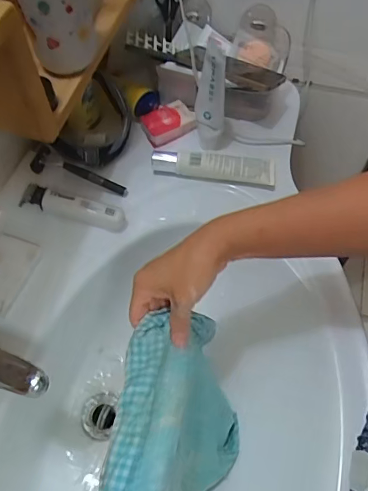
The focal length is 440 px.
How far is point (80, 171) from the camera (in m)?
0.635
